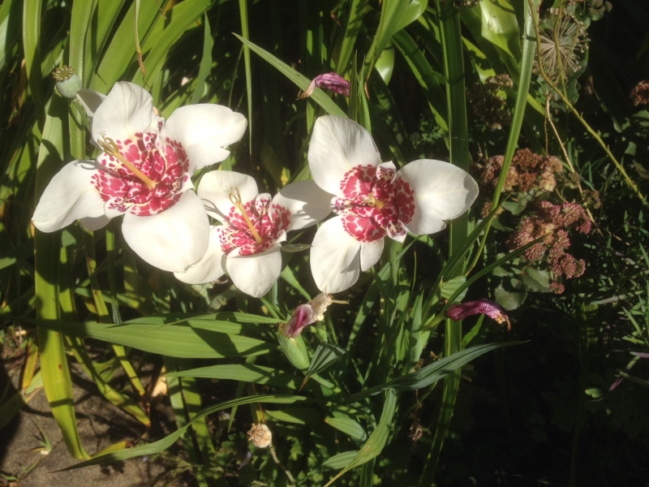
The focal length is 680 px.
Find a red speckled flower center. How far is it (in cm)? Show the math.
Position in the image: (149, 165)
Endpoints: (99, 191), (186, 158)
Apparent span = √((186 − 99)² + (191 − 158)²) = 93 px
Actual span ≈ 5.6 cm
Depth = focal length × actual span ÷ apparent span = 680 × 5.6 ÷ 93 = 40.9 cm
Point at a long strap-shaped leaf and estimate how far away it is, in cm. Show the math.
Position in the image: (49, 290)
Endpoints: (53, 97), (75, 458)
Apparent span = √((75 − 53)² + (458 − 97)²) = 362 px
Actual span ≈ 24.5 cm
Depth = focal length × actual span ÷ apparent span = 680 × 24.5 ÷ 362 = 46.0 cm
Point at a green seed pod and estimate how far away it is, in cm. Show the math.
Position in the image: (294, 350)
Endpoints: (279, 330), (307, 368)
Apparent span = √((307 − 279)² + (368 − 330)²) = 47 px
Actual span ≈ 2.6 cm
Depth = focal length × actual span ÷ apparent span = 680 × 2.6 ÷ 47 = 37.6 cm
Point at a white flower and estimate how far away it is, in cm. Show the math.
Position in the image: (143, 175)
Endpoints: (42, 230), (229, 109)
Apparent span = √((229 − 42)² + (230 − 109)²) = 223 px
Actual span ≈ 12.7 cm
Depth = focal length × actual span ÷ apparent span = 680 × 12.7 ÷ 223 = 38.7 cm
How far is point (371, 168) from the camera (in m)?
0.386
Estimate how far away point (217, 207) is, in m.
0.411
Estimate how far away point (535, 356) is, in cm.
53.0
